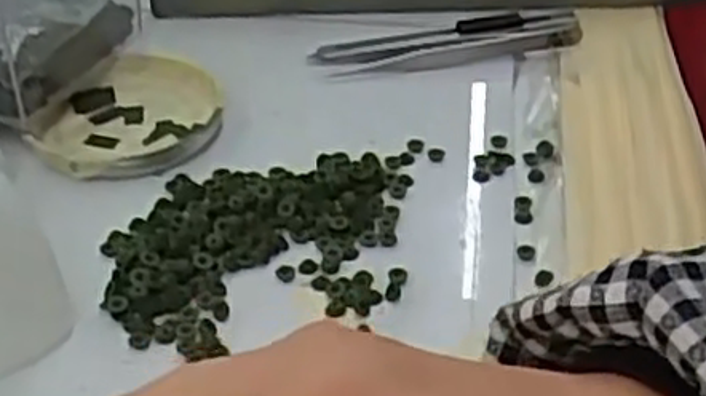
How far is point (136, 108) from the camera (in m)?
0.44
